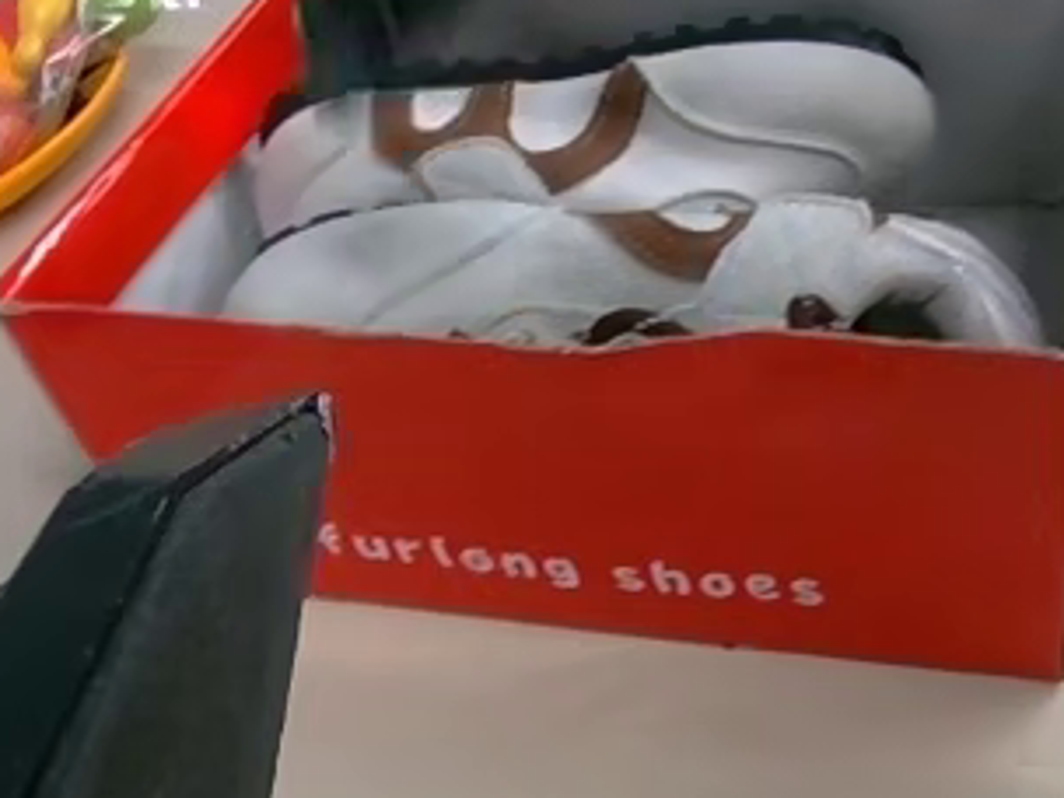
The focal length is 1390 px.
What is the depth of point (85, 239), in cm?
27.8
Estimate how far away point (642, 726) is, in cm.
25.8
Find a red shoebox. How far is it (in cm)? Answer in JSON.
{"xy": [827, 495], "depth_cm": 22.6}
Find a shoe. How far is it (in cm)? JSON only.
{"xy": [509, 271], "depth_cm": 26.5}
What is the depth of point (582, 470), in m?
0.237
